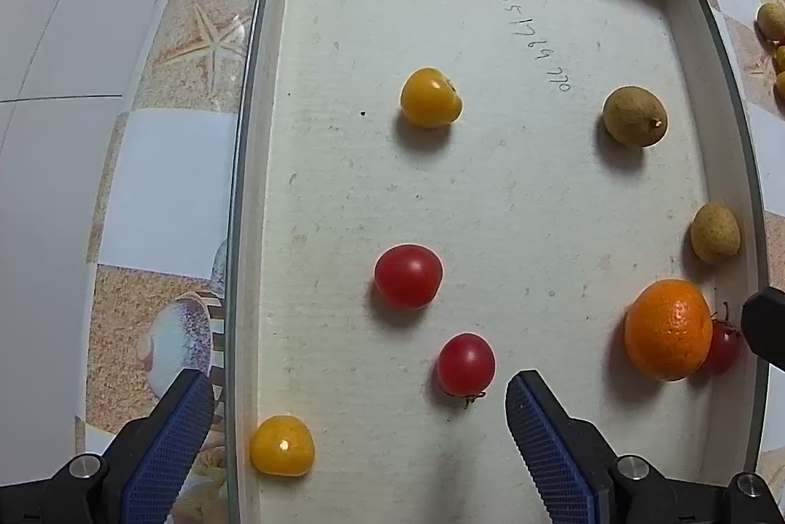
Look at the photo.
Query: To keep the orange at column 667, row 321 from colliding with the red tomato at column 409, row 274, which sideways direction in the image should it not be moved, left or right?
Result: Left.
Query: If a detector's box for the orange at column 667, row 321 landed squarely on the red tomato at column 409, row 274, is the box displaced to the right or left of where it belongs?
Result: Left.
